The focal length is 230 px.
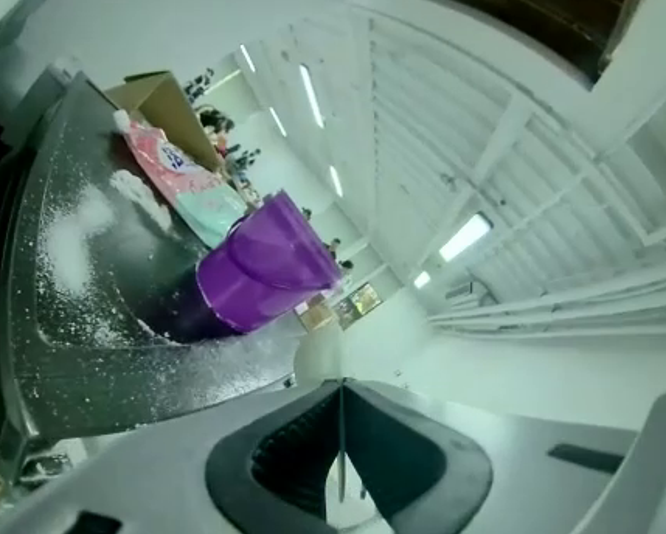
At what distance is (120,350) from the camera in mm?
127

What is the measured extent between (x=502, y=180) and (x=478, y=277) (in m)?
1.731

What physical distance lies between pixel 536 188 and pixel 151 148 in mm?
2223

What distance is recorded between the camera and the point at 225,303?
0.276 meters

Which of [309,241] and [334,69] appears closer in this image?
[309,241]

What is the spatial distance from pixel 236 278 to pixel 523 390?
2.371m

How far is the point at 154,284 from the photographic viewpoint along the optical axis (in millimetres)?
202

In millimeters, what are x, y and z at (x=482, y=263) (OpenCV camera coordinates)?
(1961, -48, 2797)

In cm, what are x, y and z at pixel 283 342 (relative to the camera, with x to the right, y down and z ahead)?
(-9.1, 13.9, 41.8)

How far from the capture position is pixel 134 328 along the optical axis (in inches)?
5.89

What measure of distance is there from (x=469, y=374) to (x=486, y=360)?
0.936ft

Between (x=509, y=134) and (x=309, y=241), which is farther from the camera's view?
(x=509, y=134)

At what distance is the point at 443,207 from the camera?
9.499ft

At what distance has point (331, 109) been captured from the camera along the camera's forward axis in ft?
11.897

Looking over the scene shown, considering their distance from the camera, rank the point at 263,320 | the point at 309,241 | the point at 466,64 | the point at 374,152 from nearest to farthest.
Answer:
the point at 309,241 < the point at 263,320 < the point at 466,64 < the point at 374,152

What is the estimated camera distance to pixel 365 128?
3.093 meters

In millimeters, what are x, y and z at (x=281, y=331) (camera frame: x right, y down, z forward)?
(-100, 127, 447)

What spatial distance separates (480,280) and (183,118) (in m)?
3.672

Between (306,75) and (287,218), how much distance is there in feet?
12.054

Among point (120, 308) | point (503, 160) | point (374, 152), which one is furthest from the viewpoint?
point (374, 152)

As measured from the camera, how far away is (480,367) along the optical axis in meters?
2.511

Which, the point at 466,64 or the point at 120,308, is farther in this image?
the point at 466,64

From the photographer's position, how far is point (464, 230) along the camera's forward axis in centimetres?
208.9
